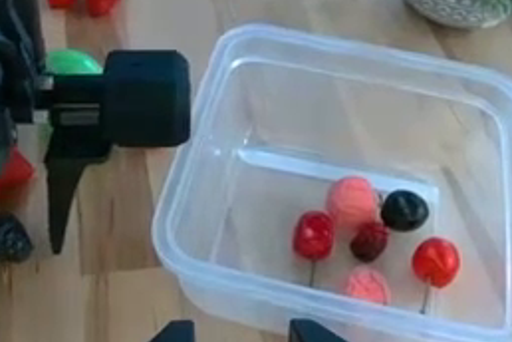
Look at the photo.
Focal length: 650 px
If the pink ball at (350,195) were picked up and set down at the red cherry at (435,263), it would have traveled across the image to the right.
The move from the pink ball at (350,195) to the dark cherry at (403,211) in camera left/right, up/down and forward/back is 1 inch right, 0 inches down and 0 inches back.
the on-screen vertical direction for getting the dark cherry at (403,211) to the red cherry at (435,263) is down
